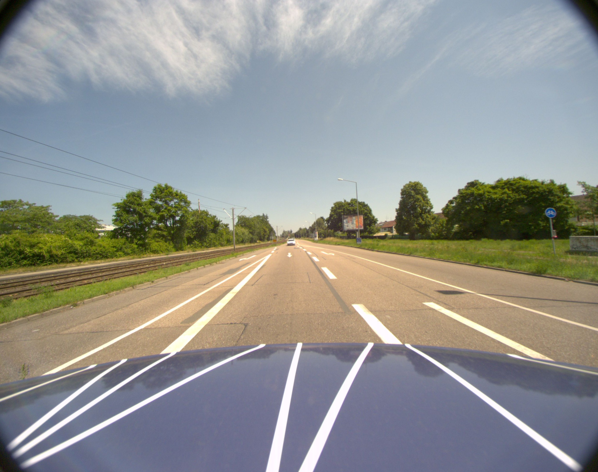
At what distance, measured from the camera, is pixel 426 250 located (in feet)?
61.1

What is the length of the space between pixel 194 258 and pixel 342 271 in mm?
18185

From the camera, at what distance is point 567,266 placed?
28.9ft

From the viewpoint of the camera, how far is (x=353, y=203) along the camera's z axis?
72.4m

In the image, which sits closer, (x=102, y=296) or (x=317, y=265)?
(x=102, y=296)

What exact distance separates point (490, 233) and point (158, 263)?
167ft

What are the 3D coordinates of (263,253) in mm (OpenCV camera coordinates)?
(-4575, 1825, 25918)

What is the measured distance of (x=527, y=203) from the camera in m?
30.0

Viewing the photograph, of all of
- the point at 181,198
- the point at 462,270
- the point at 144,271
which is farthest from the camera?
the point at 181,198

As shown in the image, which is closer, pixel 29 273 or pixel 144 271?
pixel 144 271

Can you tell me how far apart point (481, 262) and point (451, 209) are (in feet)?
117

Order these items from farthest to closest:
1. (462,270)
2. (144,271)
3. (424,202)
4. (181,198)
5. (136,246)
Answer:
(424,202), (181,198), (136,246), (144,271), (462,270)

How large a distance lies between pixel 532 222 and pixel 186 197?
176 feet

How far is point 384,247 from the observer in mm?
24835

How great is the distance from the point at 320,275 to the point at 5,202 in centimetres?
9187

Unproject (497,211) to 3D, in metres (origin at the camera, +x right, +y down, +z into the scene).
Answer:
(31.02, -4.16, 32.94)

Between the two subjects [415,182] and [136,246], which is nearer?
[136,246]

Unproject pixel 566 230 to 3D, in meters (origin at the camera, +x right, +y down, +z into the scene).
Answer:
(41.27, -1.28, 32.61)

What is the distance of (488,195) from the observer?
32393 millimetres

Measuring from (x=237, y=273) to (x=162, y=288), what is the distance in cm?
349

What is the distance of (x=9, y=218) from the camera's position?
4921 centimetres

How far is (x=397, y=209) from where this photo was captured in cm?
5320

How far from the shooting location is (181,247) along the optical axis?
124 ft
